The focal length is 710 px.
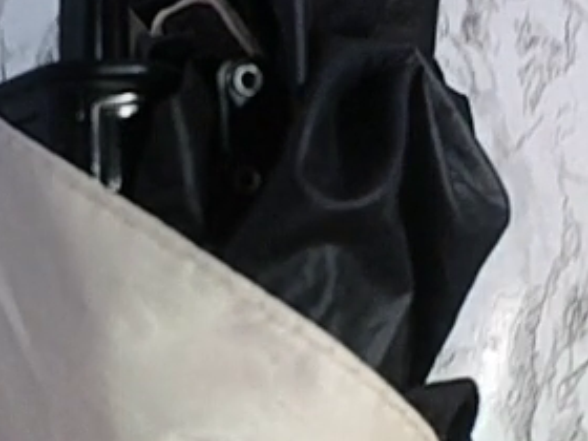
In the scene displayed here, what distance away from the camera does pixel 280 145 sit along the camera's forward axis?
0.064 meters

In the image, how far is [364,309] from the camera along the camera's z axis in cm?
6.4

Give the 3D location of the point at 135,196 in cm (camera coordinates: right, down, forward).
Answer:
(-1.5, -0.2, 6.4)

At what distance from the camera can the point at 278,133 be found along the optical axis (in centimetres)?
6.5

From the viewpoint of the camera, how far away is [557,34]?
401mm

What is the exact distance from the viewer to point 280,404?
55 mm

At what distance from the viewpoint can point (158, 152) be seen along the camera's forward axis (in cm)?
6.4

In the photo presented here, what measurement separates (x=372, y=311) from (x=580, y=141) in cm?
34.7

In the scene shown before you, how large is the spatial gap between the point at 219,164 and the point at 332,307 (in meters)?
0.017

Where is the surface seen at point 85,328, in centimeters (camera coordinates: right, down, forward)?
(-1.7, 0.9, 5.5)

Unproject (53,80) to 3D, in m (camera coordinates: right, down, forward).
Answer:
(-0.023, -0.014, 0.066)

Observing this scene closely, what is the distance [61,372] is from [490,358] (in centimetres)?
28.2

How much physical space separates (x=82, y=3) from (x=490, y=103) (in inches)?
12.75

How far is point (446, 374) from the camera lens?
30.3 centimetres

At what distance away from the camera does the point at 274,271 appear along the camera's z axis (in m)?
0.060

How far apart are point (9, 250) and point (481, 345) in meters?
0.282

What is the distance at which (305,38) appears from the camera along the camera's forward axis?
0.222ft
